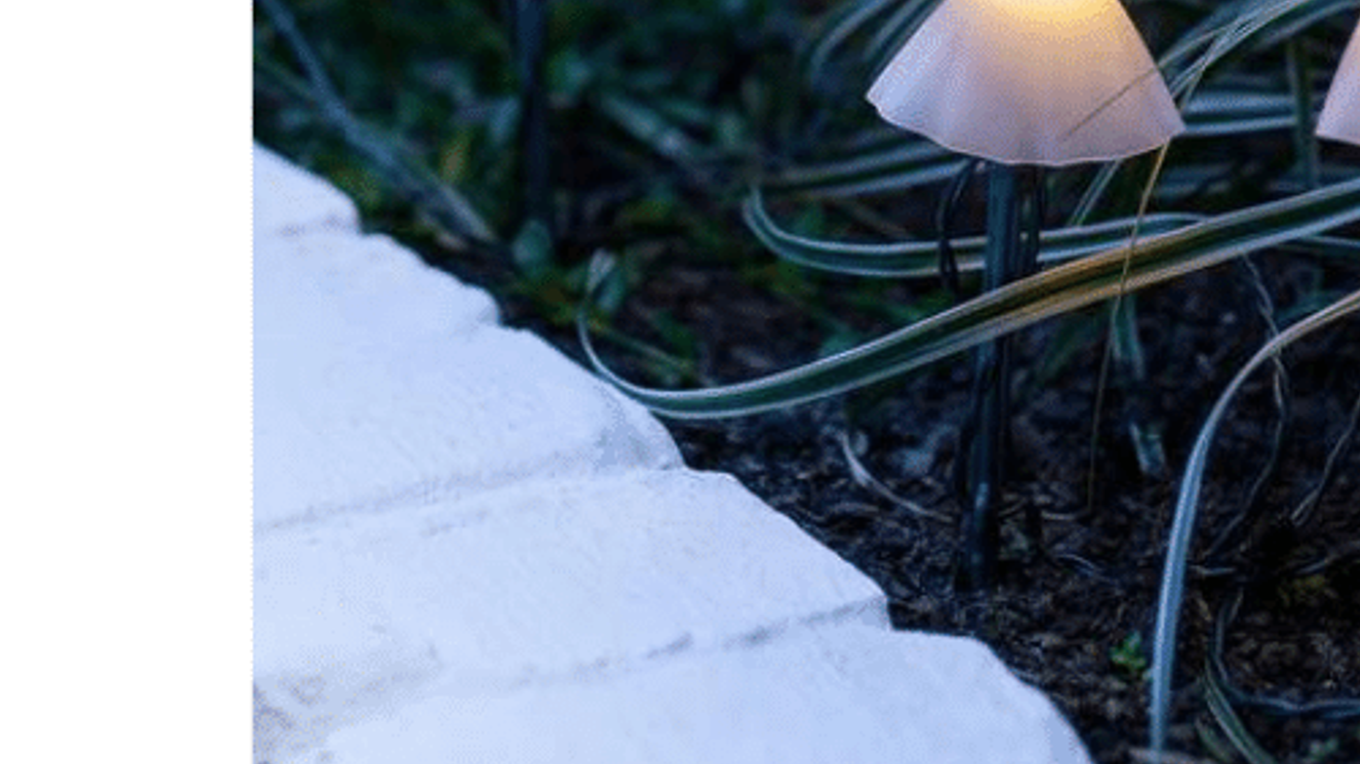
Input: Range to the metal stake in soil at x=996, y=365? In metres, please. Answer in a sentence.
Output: The depth of the metal stake in soil at x=996, y=365 is 0.84 metres.
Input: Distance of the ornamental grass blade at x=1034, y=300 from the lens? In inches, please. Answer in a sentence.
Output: Measured from the camera, the ornamental grass blade at x=1034, y=300 is 33 inches away.
